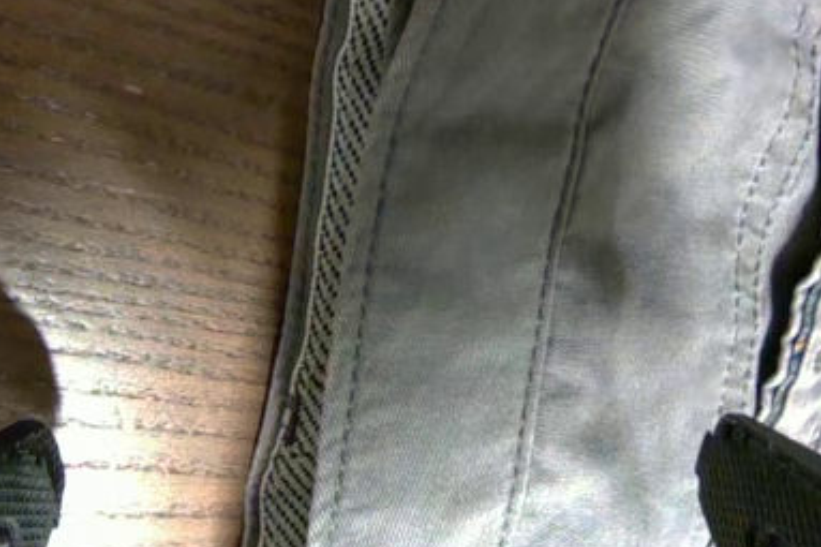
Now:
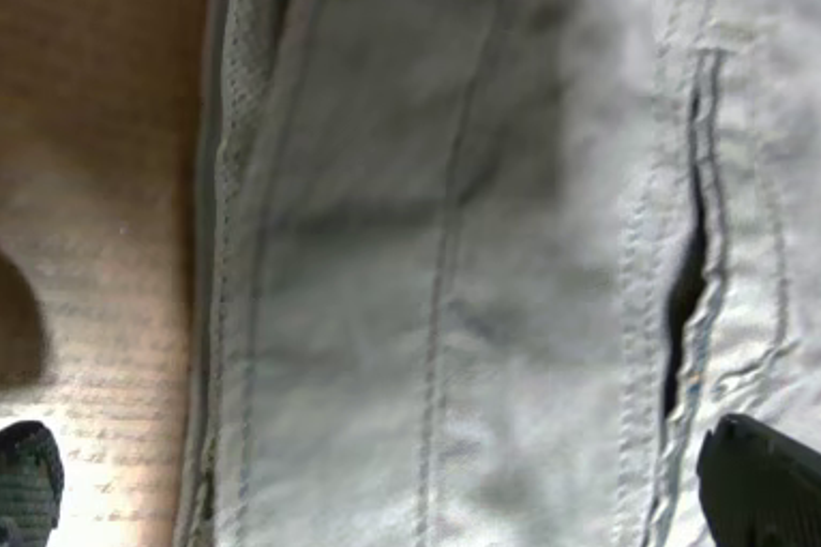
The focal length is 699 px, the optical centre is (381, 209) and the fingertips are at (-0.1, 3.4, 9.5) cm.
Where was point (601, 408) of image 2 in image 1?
[702, 367]
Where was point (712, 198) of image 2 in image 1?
out of view
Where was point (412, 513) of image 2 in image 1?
[510, 454]
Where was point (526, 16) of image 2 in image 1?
out of view
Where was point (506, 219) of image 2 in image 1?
[632, 155]
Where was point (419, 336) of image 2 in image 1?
[535, 269]
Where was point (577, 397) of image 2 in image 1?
[681, 353]
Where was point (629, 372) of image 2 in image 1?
[733, 332]
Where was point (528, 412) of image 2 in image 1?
[632, 362]
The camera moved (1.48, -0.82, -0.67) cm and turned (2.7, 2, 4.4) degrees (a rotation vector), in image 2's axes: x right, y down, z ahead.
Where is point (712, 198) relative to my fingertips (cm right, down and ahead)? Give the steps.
Same point in image 1: out of view, so can't triangulate
Estimated depth ≈ 16.8 cm
Right of the camera = (x - centre x) * depth / focal length = (712 - 381) * 16.8 / 699 = 8.0 cm
Down from the camera = (y - centre y) * depth / focal length = (198 - 209) * 16.8 / 699 = -0.3 cm
Offset = (right, down, depth) - fingertips = (8.0, -0.3, 16.8) - (-0.1, 3.4, 9.5) = (8.1, -3.7, 7.3) cm
Between the fingers? no
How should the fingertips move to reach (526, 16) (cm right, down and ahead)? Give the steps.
Same point in image 1: out of view, so can't triangulate
Estimated depth ≈ 13.8 cm
Right of the camera = (x - centre x) * depth / focal length = (526 - 381) * 13.8 / 699 = 2.9 cm
Down from the camera = (y - centre y) * depth / focal length = (16 - 209) * 13.8 / 699 = -3.8 cm
Offset = (right, down, depth) - fingertips = (2.9, -3.8, 13.8) - (-0.1, 3.4, 9.5) = (3.0, -7.2, 4.3) cm
Between the fingers? no
